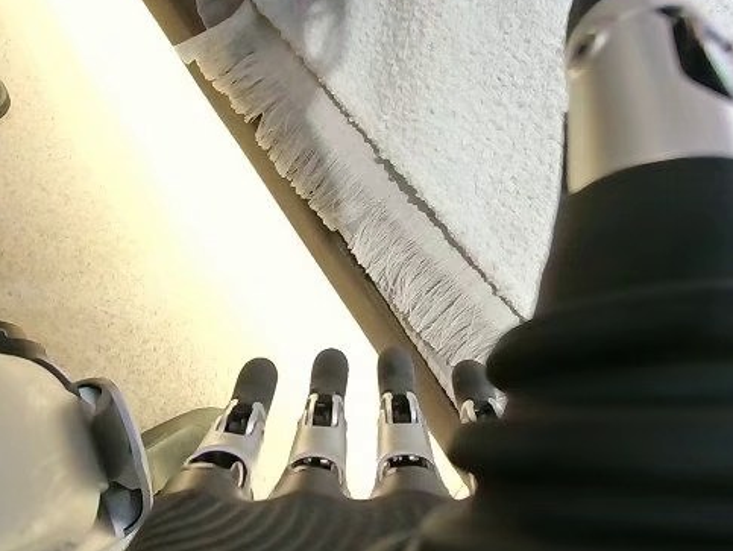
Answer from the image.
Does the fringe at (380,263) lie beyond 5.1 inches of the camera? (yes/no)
Yes.
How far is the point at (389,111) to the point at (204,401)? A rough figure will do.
13 inches.
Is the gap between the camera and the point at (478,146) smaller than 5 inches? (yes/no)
No.
